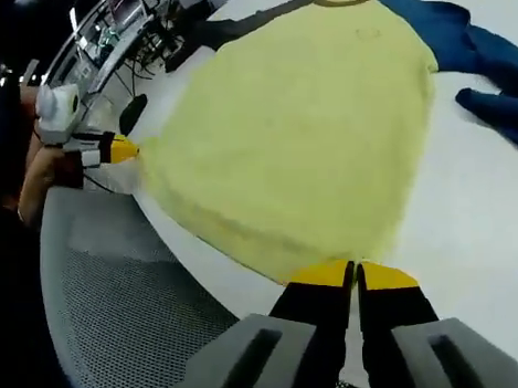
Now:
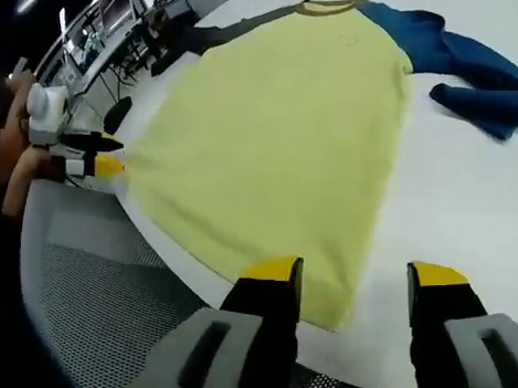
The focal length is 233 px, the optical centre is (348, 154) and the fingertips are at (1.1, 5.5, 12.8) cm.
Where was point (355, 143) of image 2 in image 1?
[377, 144]
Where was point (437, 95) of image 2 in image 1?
[463, 100]
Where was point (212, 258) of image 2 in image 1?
[238, 256]
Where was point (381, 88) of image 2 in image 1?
[404, 87]
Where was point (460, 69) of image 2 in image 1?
[486, 68]
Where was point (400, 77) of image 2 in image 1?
[424, 76]
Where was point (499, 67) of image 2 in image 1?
out of view
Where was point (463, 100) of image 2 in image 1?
[489, 107]
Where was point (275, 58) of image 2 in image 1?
[293, 53]
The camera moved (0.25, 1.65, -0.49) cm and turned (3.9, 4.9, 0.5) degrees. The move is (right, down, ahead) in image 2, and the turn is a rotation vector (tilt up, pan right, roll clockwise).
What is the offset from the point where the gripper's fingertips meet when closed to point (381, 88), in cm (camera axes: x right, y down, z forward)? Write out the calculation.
Match in image 1: (404, 87)
Lens distortion: small
Corrected for the turn = (404, 87) rotated by (-3.9, -4.9, -0.5) degrees = (382, 104)
Parallax in y = 104 - 88 = 16 px
Pixels from centre = 104 - 154 = -50 px
Depth = (focal length * move down - pixels from centre * move ahead) / parallax = (233 * 1.65 - (-50) * (-0.49)) / 16 = (384.45 - 24.5) / 16 = 359.95 / 16 = 22.5 cm
Right of the camera: about 3.3 cm
Down from the camera: about -6.6 cm
Offset = (right, down, depth) - fingertips = (3.3, -6.6, 22.5) - (1.1, 5.5, 12.8) = (2.2, -12.1, 9.7) cm
Would the fingertips close on that exact spot? no
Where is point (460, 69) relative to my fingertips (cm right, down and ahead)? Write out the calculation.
Match in image 1: (486, 68)
Lens distortion: too large to triangulate
Estimated depth: about 21.8 cm
Right of the camera: about 12.0 cm
Down from the camera: about -9.2 cm
Offset = (right, down, depth) - fingertips = (12.0, -9.2, 21.8) - (1.1, 5.5, 12.8) = (10.9, -14.7, 9.0) cm
Would the fingertips close on that exact spot? no
